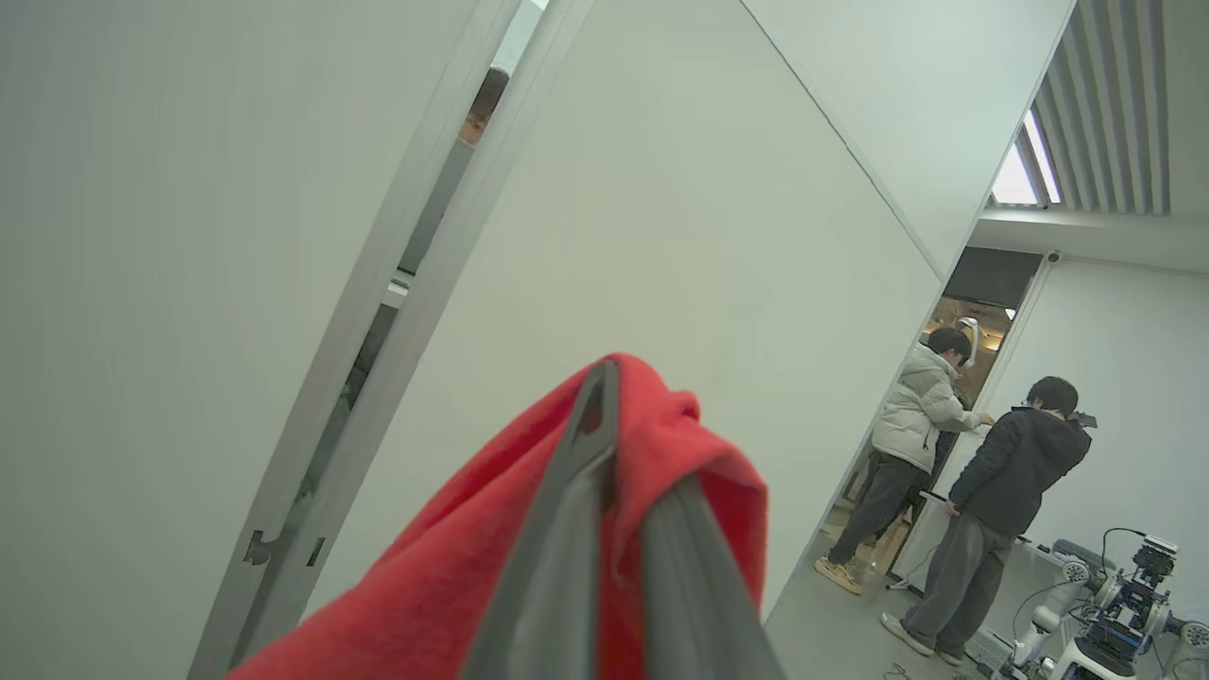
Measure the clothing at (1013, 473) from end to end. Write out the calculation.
True size ≈ 58.3 cm
Edge pixels: (978, 518), (1058, 417)
Size in the image = √((1058 − 978)² + (518 − 417)²) = 129 px
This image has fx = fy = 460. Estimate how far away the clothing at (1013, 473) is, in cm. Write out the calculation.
Distance from the camera = focal length × true size ÷ size in the image = 460 × 58.3 ÷ 129 = 207.9 cm
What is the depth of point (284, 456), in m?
0.429
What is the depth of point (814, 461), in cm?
92.8
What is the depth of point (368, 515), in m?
0.483
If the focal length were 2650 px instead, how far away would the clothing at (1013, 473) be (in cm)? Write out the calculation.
Distance from the camera = focal length × true size ÷ size in the image = 2650 × 58.3 ÷ 129 = 1197.6 cm
